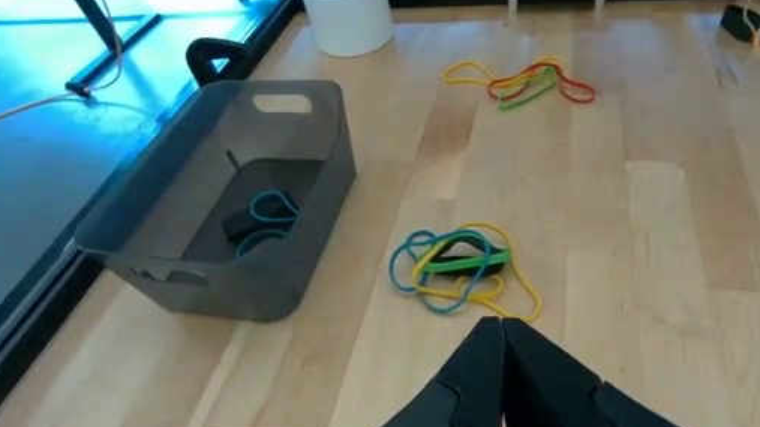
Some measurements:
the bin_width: 167 millimetres
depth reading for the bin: 446 millimetres
